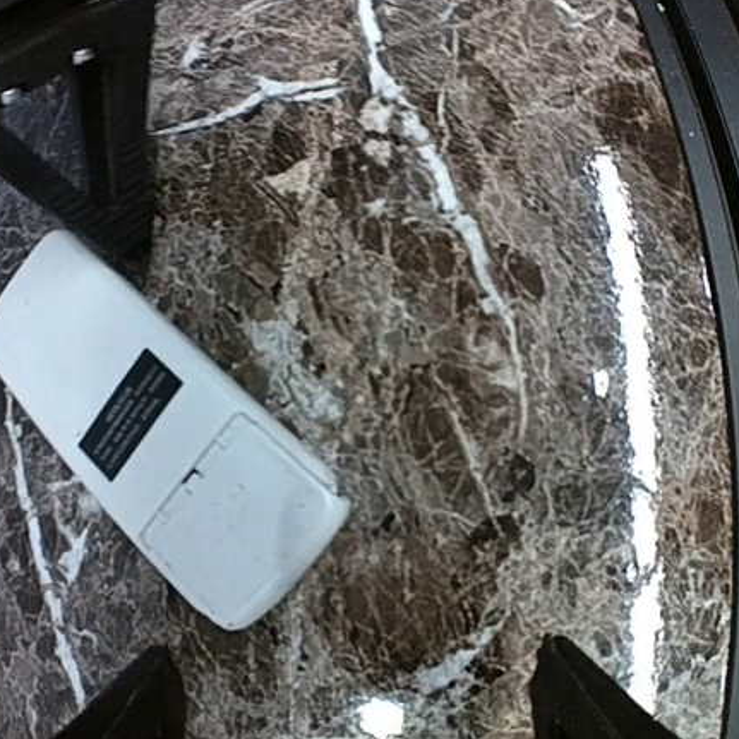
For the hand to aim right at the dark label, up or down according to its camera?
up
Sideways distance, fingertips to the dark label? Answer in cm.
left 5.8 centimetres
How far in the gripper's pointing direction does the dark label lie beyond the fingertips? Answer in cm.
8.0 centimetres
